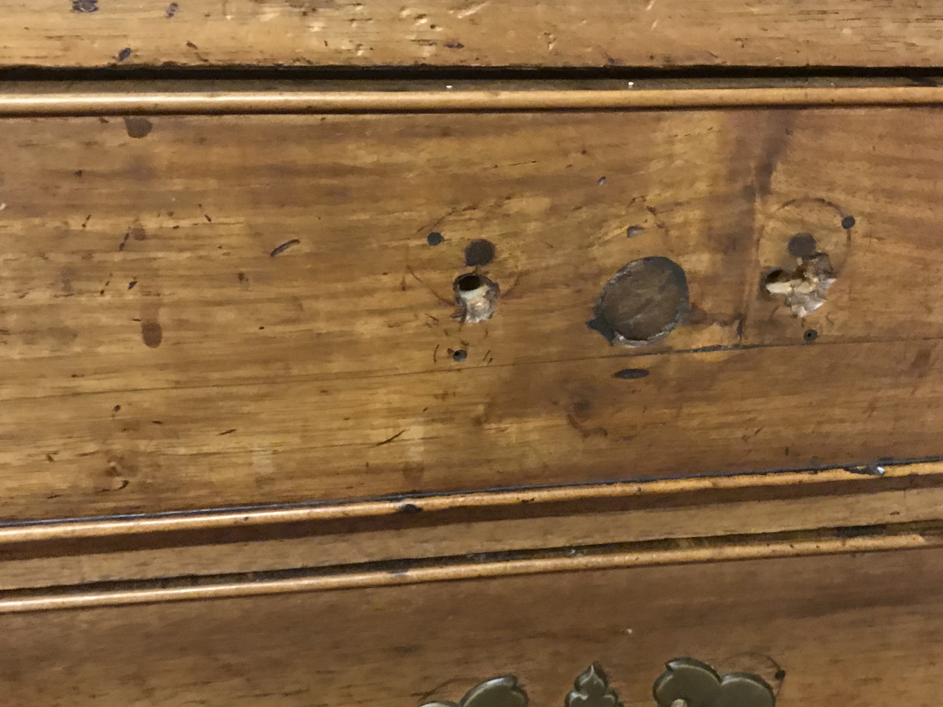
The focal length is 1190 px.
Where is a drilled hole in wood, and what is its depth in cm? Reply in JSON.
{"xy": [642, 302], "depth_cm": 27.7}
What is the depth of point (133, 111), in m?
0.245
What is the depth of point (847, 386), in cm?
29.5
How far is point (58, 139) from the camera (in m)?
0.245
